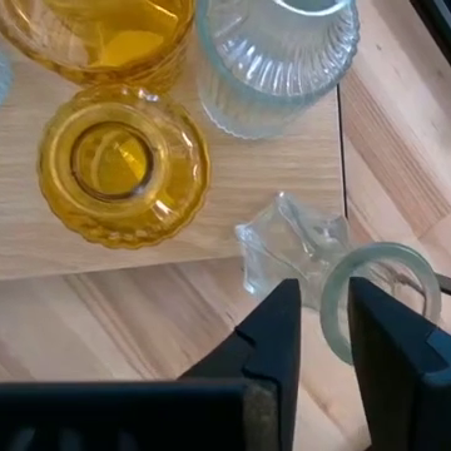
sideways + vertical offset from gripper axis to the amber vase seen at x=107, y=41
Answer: Left by 0.070 meters, then up by 0.066 meters
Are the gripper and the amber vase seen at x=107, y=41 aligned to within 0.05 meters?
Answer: No
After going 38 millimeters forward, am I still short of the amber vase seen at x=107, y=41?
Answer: Yes
